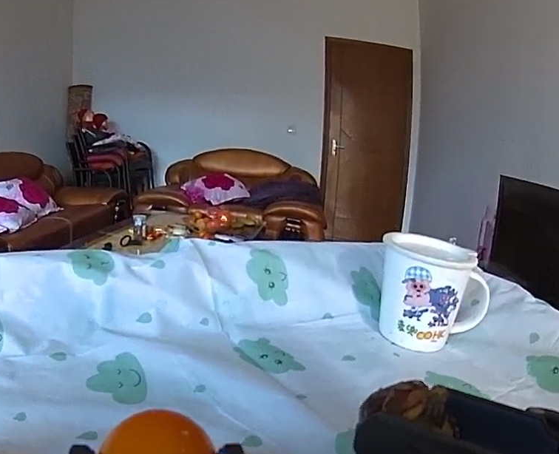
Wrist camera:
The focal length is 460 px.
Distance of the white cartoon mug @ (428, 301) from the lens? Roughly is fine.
Close to 41 cm.
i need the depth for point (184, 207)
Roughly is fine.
Close to 345 cm.
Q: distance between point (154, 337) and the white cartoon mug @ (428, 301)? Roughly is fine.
It's about 25 cm.
